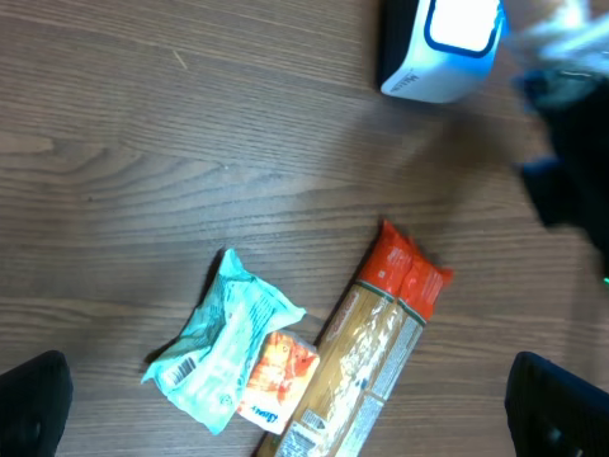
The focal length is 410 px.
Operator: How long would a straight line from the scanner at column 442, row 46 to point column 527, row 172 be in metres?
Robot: 0.132 meters.
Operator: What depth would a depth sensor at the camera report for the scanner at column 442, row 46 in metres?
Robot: 0.357 meters.
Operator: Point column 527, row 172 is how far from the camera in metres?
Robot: 0.307 meters.
